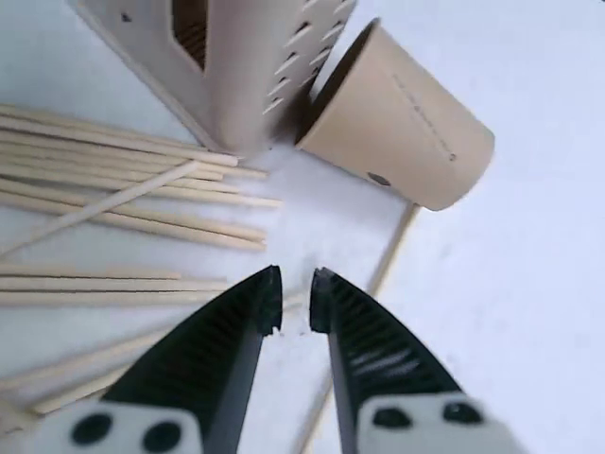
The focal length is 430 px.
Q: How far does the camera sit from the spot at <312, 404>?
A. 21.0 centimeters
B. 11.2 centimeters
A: A
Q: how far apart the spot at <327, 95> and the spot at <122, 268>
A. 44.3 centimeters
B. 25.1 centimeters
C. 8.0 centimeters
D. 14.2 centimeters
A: D
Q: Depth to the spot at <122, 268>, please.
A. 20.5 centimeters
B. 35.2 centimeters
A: A
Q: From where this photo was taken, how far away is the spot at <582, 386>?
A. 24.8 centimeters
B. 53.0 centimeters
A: A
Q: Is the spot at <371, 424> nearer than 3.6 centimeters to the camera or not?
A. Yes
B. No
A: B
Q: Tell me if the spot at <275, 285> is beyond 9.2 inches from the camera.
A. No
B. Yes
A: A
